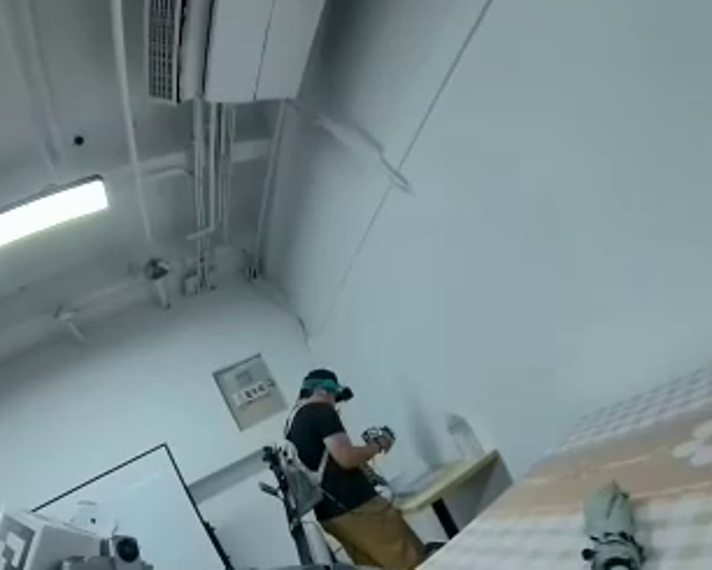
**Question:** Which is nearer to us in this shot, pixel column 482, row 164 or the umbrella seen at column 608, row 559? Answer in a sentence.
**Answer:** Of pixel column 482, row 164 and the umbrella seen at column 608, row 559, the lower depth value goes to the umbrella seen at column 608, row 559.

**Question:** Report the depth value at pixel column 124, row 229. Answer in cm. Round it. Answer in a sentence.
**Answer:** Along the camera's viewing axis, pixel column 124, row 229 is 243 cm out.

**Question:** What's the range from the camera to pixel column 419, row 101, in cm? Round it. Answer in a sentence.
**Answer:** In camera coordinates, pixel column 419, row 101 has a depth of 159 cm.

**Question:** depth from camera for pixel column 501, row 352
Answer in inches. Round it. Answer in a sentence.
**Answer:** The range from the camera to pixel column 501, row 352 is 61 in.

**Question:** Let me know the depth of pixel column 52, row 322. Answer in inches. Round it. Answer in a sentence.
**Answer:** From the lens, pixel column 52, row 322 is about 88 in away.

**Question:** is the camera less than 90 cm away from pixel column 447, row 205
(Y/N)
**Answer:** N.

